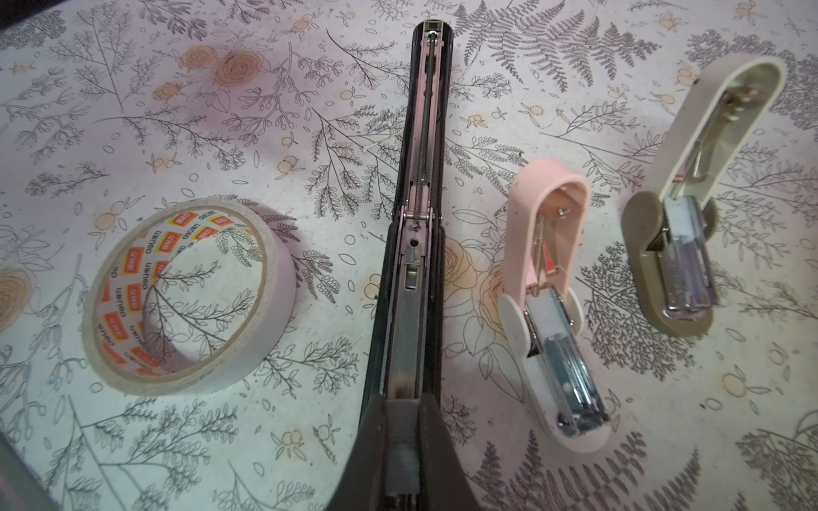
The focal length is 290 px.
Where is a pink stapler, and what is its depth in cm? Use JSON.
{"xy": [548, 310], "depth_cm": 12.4}
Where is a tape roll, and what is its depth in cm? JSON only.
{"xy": [185, 292], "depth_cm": 16.0}
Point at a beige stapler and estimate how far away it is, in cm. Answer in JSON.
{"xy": [682, 247], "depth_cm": 13.4}
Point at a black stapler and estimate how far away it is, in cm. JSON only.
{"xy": [418, 222], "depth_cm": 14.5}
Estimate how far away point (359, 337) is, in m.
0.146
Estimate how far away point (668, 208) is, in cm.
13.7
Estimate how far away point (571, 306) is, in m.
0.125
